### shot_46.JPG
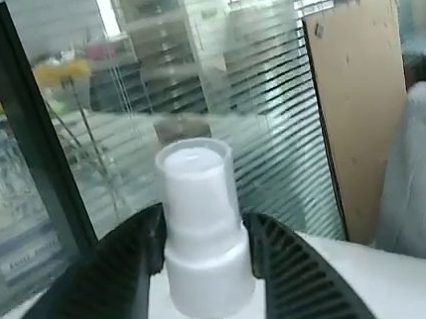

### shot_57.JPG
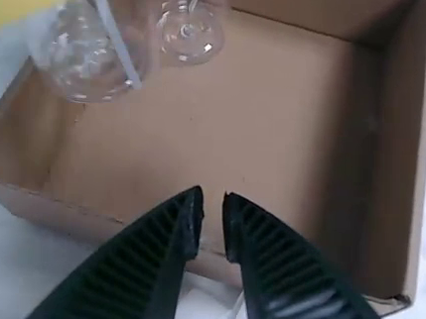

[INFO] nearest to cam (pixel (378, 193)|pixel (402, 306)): pixel (402, 306)
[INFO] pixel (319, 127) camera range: 245 millimeters
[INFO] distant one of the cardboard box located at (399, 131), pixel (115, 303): the cardboard box located at (399, 131)
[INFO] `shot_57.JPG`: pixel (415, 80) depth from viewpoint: 204 millimeters
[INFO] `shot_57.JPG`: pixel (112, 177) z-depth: 222 millimeters
